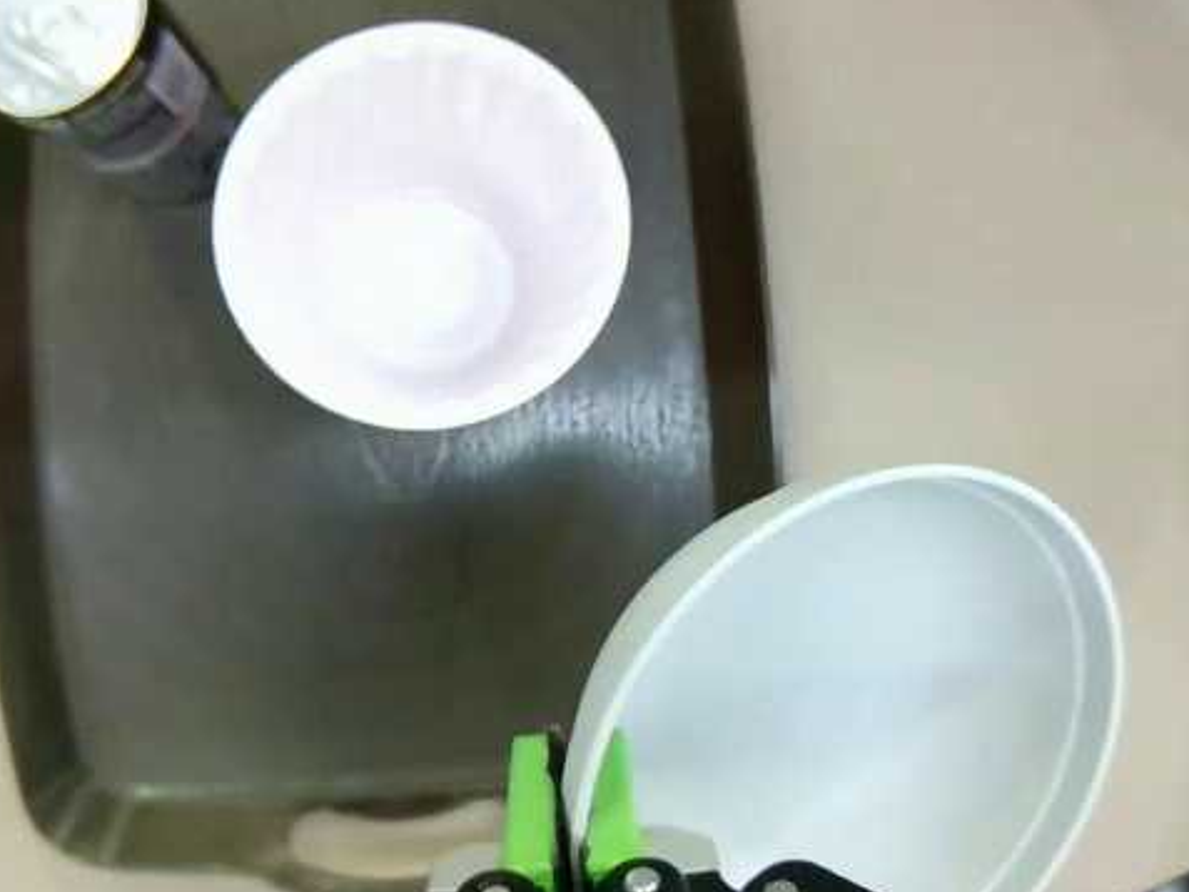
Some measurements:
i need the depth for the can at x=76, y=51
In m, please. 0.187 meters
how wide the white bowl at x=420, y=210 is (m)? 0.099 meters
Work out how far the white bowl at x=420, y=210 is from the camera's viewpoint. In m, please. 0.309 meters
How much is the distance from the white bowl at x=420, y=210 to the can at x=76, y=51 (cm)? 14.3 centimeters
